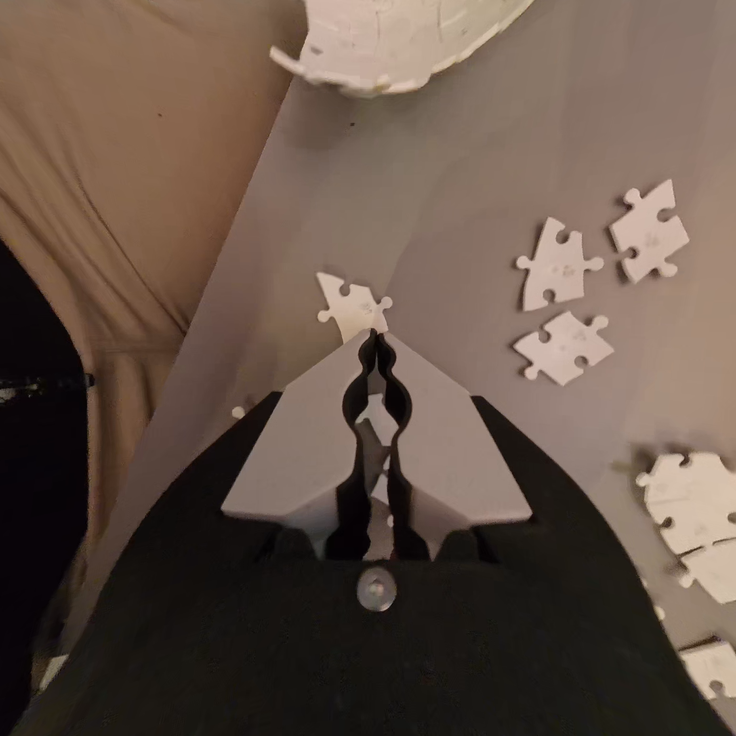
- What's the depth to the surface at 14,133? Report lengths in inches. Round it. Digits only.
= 7
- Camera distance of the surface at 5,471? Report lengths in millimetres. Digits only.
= 165
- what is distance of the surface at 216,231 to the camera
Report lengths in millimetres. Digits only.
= 232
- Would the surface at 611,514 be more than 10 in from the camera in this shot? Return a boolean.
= False
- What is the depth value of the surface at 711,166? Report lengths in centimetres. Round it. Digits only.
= 13
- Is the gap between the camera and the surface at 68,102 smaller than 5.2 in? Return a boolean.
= False
